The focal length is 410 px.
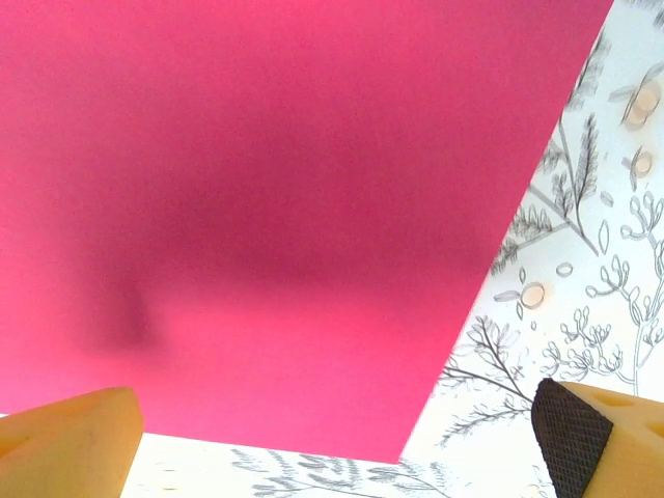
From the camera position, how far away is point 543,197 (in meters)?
0.125

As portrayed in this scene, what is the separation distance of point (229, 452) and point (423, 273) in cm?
8.2

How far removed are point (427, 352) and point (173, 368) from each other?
77 mm

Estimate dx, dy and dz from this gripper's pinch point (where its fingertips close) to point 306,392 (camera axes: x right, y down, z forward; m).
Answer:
(-0.010, 0.009, 0.032)

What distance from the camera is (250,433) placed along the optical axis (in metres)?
0.126

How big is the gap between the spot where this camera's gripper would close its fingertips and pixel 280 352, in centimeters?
3.1

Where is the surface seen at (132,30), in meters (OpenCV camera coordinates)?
(-0.044, -0.047, 0.087)

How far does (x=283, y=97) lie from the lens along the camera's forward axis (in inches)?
3.85

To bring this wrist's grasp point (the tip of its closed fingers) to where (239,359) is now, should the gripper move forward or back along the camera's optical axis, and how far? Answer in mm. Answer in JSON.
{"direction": "forward", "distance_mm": 23}

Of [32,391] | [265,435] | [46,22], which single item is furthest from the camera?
[265,435]

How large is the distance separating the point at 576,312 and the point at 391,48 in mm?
110

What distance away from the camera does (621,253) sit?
0.139 m

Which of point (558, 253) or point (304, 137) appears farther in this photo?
point (558, 253)

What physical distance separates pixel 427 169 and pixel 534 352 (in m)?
0.081

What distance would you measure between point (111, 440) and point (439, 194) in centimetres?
9.8

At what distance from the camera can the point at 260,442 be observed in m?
0.127

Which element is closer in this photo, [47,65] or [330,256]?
[47,65]

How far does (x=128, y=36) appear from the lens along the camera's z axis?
87 mm

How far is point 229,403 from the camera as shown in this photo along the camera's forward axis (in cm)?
12.0

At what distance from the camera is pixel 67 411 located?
0.077m

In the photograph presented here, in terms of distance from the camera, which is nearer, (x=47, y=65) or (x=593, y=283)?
(x=47, y=65)

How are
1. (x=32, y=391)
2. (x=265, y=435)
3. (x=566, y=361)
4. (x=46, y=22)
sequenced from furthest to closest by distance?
1. (x=566, y=361)
2. (x=265, y=435)
3. (x=32, y=391)
4. (x=46, y=22)

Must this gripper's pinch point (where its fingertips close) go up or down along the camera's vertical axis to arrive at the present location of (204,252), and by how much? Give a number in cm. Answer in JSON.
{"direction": "up", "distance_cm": 3.5}

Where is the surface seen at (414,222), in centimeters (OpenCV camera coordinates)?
(2.3, -0.7, 11.5)

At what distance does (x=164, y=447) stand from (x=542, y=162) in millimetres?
142

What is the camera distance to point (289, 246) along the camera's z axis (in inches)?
4.31

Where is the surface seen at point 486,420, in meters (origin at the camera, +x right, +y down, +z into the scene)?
(0.055, 0.063, 0.147)
